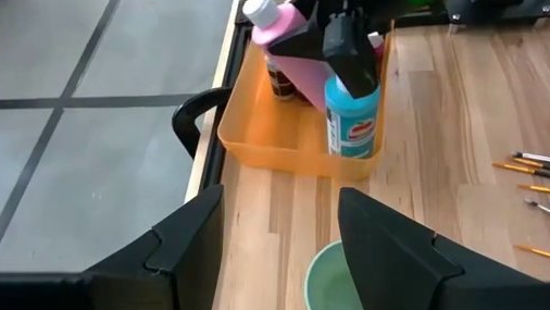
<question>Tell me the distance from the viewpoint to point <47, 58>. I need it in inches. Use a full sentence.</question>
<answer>The estimated depth of point <47, 58> from the camera is 82.5 inches.</answer>
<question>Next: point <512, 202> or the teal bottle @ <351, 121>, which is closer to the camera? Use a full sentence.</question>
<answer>For point <512, 202> versus the teal bottle @ <351, 121>, closer to the camera is the teal bottle @ <351, 121>.</answer>
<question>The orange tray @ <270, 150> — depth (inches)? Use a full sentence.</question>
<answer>The camera sees the orange tray @ <270, 150> at a depth of 15.8 inches.</answer>
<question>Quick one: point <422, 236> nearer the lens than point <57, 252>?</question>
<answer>Yes</answer>
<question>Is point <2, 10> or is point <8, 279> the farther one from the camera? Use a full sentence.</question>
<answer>Given point <2, 10> and point <8, 279>, the farther one from the lens is point <2, 10>.</answer>
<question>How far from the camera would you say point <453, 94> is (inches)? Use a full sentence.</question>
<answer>In this image, the depth of point <453, 94> is roughly 18.5 inches.</answer>
